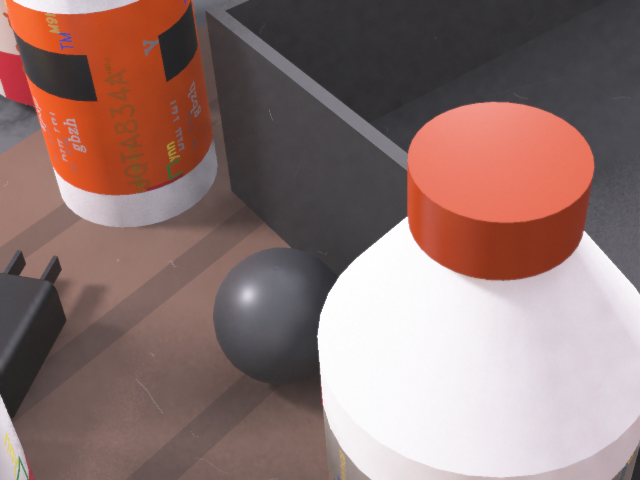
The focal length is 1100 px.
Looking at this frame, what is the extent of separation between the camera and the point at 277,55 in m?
0.321

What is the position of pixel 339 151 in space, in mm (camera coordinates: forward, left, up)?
(308, -5, 25)

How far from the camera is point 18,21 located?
33.3 cm

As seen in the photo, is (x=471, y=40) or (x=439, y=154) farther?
(x=471, y=40)

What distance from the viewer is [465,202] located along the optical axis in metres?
0.173

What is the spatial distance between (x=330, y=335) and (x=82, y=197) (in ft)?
0.630

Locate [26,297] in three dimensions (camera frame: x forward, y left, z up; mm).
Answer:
(332, 88, -17)

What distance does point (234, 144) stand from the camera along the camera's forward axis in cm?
37.0

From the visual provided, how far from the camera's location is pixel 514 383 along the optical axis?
0.184m

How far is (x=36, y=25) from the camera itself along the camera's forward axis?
32.8 centimetres

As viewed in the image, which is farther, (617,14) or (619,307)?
(617,14)

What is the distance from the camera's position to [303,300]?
304 millimetres

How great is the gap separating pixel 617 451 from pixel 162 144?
0.208 m

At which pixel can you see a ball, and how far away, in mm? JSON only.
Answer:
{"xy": [273, 314], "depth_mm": 303}

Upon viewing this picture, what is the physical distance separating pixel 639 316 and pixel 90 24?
0.191 meters

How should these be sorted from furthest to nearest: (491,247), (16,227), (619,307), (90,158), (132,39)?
(16,227), (90,158), (132,39), (619,307), (491,247)

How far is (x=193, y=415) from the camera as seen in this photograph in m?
0.323

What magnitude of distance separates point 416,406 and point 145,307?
0.592ft
